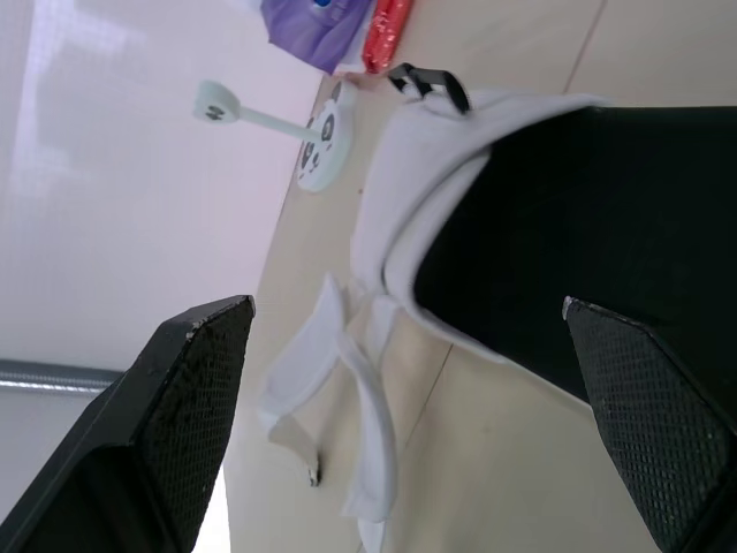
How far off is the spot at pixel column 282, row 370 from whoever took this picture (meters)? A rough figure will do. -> Approx. 0.24 m.
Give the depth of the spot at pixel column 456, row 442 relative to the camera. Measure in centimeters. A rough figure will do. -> Approx. 19 cm.
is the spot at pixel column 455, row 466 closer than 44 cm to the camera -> Yep.
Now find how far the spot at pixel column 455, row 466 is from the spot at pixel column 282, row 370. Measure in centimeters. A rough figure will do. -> Approx. 10 cm.
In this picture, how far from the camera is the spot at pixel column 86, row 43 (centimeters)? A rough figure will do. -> Approx. 56 cm.
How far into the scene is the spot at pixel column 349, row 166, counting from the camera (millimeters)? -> Approx. 397 mm.
